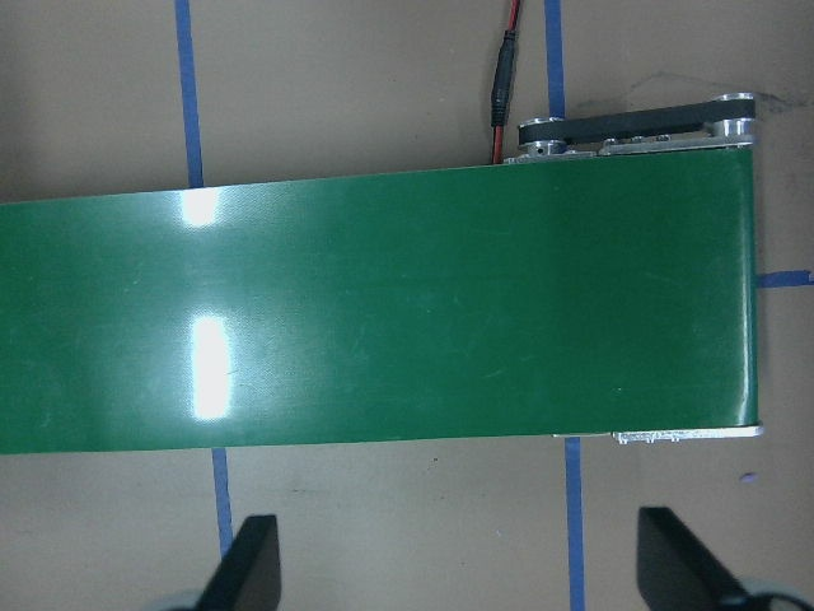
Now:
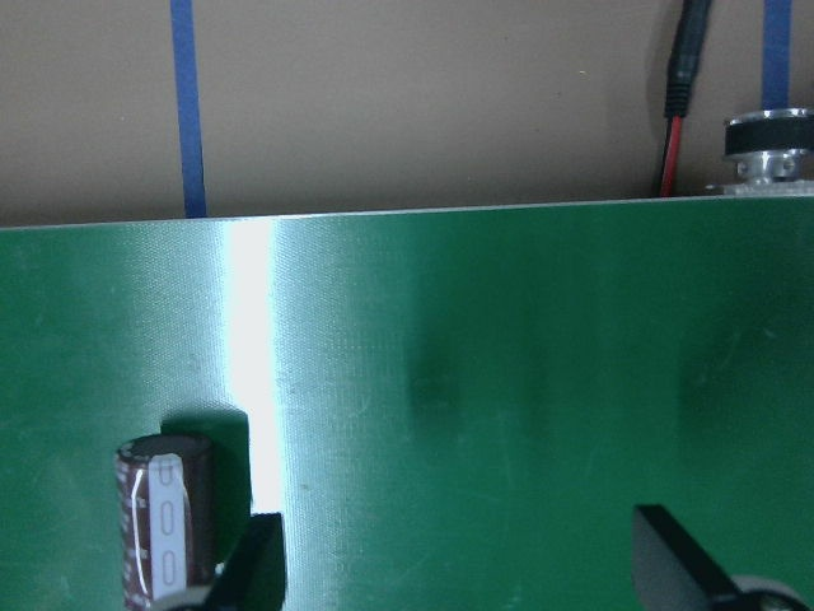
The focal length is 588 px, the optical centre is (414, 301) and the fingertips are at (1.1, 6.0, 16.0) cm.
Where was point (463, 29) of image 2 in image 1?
[367, 74]
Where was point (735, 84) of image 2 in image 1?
[533, 106]
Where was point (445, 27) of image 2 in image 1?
[356, 73]
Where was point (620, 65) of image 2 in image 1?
[463, 96]
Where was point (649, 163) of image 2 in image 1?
[485, 155]
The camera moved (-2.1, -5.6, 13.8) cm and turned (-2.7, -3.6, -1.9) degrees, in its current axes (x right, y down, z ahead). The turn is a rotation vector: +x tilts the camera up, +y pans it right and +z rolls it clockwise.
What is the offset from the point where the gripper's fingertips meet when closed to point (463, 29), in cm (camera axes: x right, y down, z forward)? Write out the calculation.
Same point in image 1: (367, 74)
Lens distortion: small
Corrected for the turn = (367, 74) rotated by (2.7, 3.6, 1.9) degrees = (412, 41)
Shift in x = 412 − 463 = -51 px
Pixels from centre = 412 − 414 = -2 px
Depth = (focal length × move right − pixels from centre × move ahead) / shift = (588 × (-2.1) − (-2) × 13.8) / (-51) = (-1234.8 − (-27.6)) / (-51) = -1207.2 / (-51) = 23.7 cm
Right of the camera = (x − centre x) × depth / focal length = (463 − 414) × 23.7 / 588 = 2.0 cm
Down from the camera = (y − centre y) × depth / focal length = (29 − 301) × 23.7 / 588 = -11.0 cm
From the fingertips = (right, down, depth) − fingertips = (2.0, -11.0, 23.7) − (1.1, 6.0, 16.0) = (0.9, -17.0, 7.7) cm
Between the fingers? no
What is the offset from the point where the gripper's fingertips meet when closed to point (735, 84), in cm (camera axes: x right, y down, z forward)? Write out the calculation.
Same point in image 1: (533, 106)
Lens distortion: small
Corrected for the turn = (533, 106) rotated by (2.7, 3.6, 1.9) degrees = (582, 76)
Shift in x = 582 − 735 = -153 px
Pixels from centre = 582 − 414 = 168 px
Depth = (focal length × move right − pixels from centre × move ahead) / shift = (588 × (-2.1) − 168 × 13.8) / (-153) = (-1234.8 − 2318.4) / (-153) = -3553.2 / (-153) = 23.2 cm
Right of the camera = (x − centre x) × depth / focal length = (735 − 414) × 23.2 / 588 = 12.7 cm
Down from the camera = (y − centre y) × depth / focal length = (84 − 301) × 23.2 / 588 = -8.6 cm
From the fingertips = (right, down, depth) − fingertips = (12.7, -8.6, 23.2) − (1.1, 6.0, 16.0) = (11.6, -14.6, 7.2) cm
Between the fingers? no
